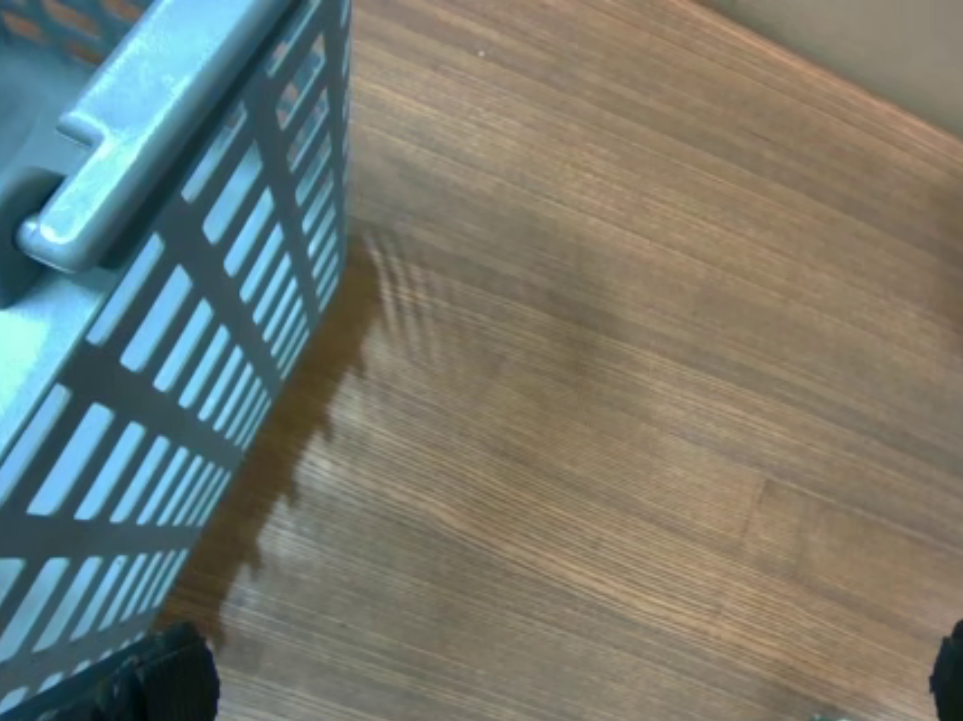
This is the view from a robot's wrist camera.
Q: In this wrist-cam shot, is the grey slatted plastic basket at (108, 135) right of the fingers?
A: No.
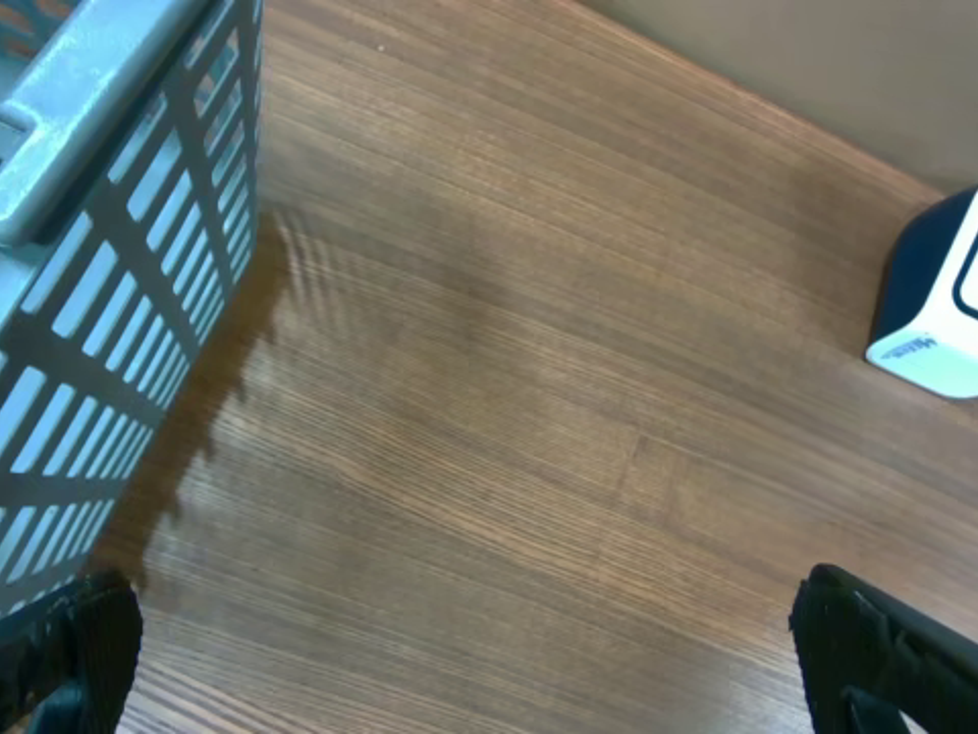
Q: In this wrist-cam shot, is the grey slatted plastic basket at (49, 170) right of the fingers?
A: No.
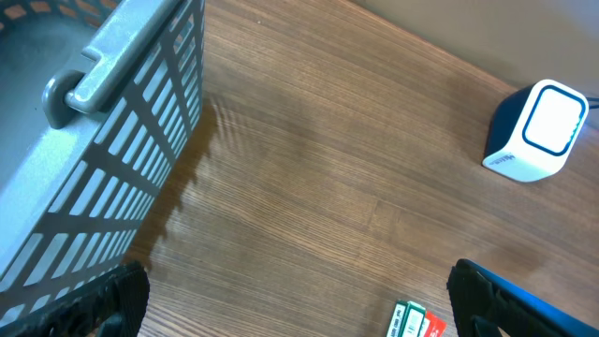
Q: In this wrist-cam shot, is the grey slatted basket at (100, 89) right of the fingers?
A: No.
